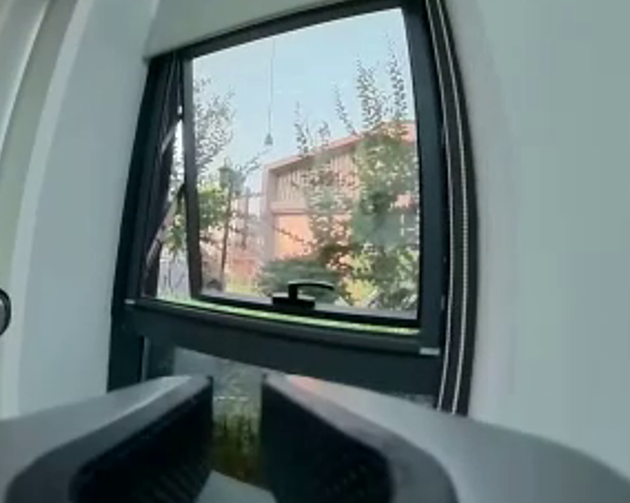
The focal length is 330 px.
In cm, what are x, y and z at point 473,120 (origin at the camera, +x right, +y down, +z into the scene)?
(26.1, -20.1, 50.7)

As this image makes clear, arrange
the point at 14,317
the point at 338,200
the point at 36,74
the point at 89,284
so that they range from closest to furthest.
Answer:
the point at 14,317, the point at 89,284, the point at 338,200, the point at 36,74

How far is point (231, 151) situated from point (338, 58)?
0.384m

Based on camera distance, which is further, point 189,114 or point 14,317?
point 189,114

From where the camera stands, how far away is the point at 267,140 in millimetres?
859

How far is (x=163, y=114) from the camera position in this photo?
2.610 ft

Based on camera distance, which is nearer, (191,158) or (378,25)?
(378,25)

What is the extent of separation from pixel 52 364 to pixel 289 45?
977mm

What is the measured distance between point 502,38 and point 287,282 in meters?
0.712

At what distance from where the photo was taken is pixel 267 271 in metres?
0.903

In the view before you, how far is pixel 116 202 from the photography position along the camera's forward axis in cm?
71.4

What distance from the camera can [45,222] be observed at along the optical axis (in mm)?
526

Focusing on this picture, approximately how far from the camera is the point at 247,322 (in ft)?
2.139

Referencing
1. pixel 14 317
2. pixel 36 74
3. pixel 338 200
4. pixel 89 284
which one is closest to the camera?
pixel 14 317

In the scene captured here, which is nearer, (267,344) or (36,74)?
(267,344)

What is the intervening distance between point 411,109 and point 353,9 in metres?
0.290

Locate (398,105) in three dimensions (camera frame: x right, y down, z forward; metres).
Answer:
(0.205, -0.337, 0.751)

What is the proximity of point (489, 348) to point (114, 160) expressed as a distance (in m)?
0.829

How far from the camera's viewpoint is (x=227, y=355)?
67.0 cm

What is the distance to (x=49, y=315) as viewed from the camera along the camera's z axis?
55.0cm

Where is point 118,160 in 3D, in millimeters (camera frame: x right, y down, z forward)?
(-479, -221, 707)

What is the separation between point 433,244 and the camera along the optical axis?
56.5 cm

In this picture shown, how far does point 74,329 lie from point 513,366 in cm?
77.2
